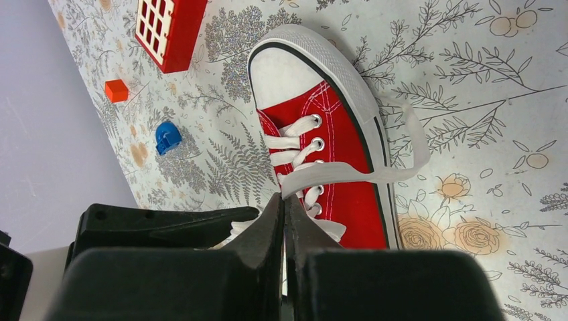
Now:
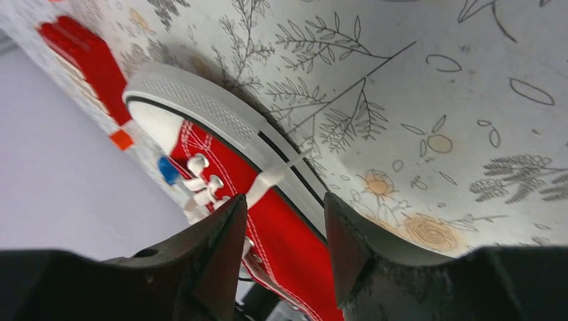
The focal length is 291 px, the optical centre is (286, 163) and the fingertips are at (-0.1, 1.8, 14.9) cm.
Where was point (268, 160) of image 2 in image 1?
[374, 142]
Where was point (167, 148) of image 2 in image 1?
[273, 101]
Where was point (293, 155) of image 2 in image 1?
[386, 147]
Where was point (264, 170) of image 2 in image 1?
[369, 149]
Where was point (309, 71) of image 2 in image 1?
[455, 83]
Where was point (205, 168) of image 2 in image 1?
[314, 129]
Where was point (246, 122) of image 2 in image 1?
[369, 104]
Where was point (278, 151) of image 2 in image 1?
[381, 138]
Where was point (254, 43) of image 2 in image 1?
[415, 48]
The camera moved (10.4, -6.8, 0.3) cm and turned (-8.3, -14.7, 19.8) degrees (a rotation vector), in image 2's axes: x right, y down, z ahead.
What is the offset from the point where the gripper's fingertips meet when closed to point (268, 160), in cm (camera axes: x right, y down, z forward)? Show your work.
In image 1: (374, 142)
Lens distortion: small
Corrected for the turn = (374, 142) rotated by (8.3, 14.7, -19.8) degrees = (444, 47)
Parallax in x = 444 - 268 = 176 px
Pixels from centre = 444 - 286 = 158 px
Depth = (focal length * move right - pixels from centre * move ahead) / parallax = (291 * 10.4 - 158 * 0.3) / 176 = (3026.4 - 47.4) / 176 = 2979 / 176 = 16.9 cm
Right of the camera = (x - centre x) * depth / focal length = (268 - 286) * 16.9 / 291 = -1.0 cm
Down from the camera = (y - centre y) * depth / focal length = (160 - 163) * 16.9 / 291 = -0.2 cm
Offset = (right, down, depth) - fingertips = (-1.0, -0.2, 16.9) - (-0.1, 1.8, 14.9) = (-0.9, -2.0, 2.0) cm
Between the fingers? no
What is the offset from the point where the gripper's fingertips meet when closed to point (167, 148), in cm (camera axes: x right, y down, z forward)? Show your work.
In image 1: (273, 101)
Lens distortion: small
Corrected for the turn = (273, 101) rotated by (8.3, 14.7, -19.8) degrees = (319, 50)
Parallax in x = 319 - 167 = 152 px
Pixels from centre = 319 - 286 = 33 px
Depth = (focal length * move right - pixels from centre * move ahead) / parallax = (291 * 10.4 - 33 * 0.3) / 152 = (3026.4 - 9.9) / 152 = 3016.5 / 152 = 19.8 cm
Right of the camera = (x - centre x) * depth / focal length = (167 - 286) * 19.8 / 291 = -8.1 cm
Down from the camera = (y - centre y) * depth / focal length = (148 - 163) * 19.8 / 291 = -1.0 cm
Offset = (right, down, depth) - fingertips = (-8.1, -1.0, 19.8) - (-0.1, 1.8, 14.9) = (-8.0, -2.8, 4.9) cm
Between the fingers? no
